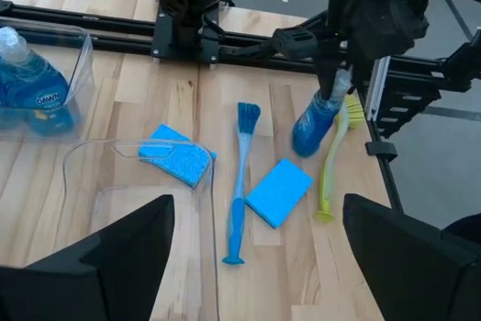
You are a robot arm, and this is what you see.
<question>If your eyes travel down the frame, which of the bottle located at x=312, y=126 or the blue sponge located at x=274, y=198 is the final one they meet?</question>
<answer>the blue sponge</answer>
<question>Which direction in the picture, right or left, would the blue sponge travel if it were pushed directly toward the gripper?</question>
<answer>left</answer>
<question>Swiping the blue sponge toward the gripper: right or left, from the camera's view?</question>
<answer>left</answer>
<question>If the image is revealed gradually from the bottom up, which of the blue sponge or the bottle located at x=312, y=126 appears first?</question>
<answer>the blue sponge</answer>
